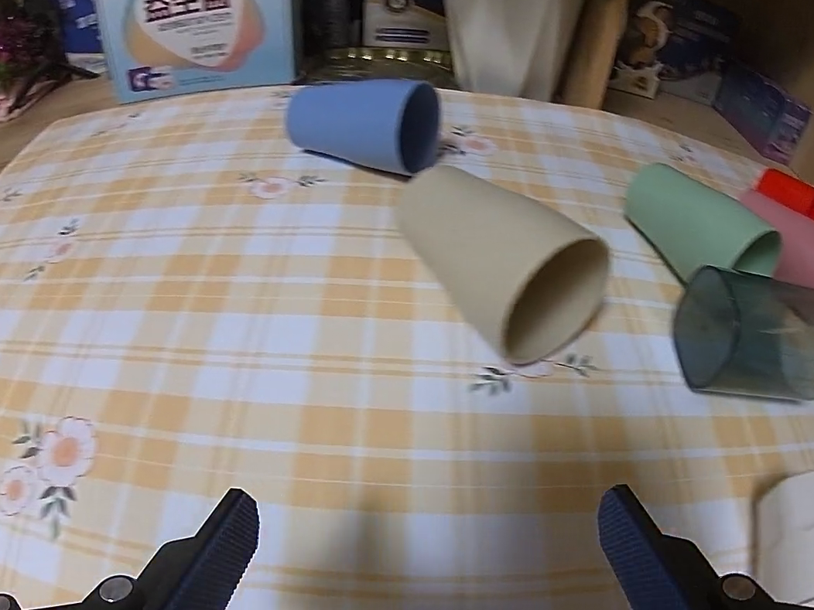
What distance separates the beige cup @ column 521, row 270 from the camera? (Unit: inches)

About 7.4 inches.

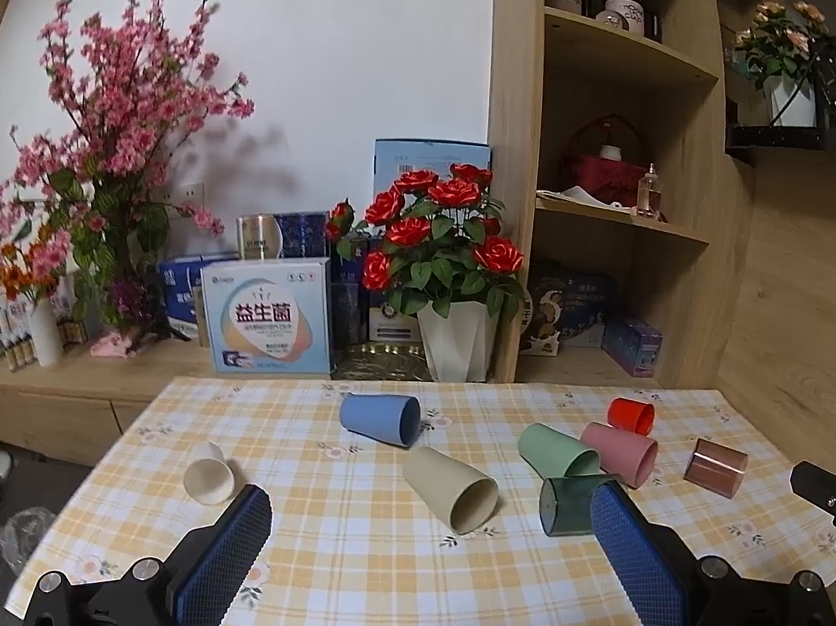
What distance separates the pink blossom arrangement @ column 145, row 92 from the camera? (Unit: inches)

About 22.6 inches.

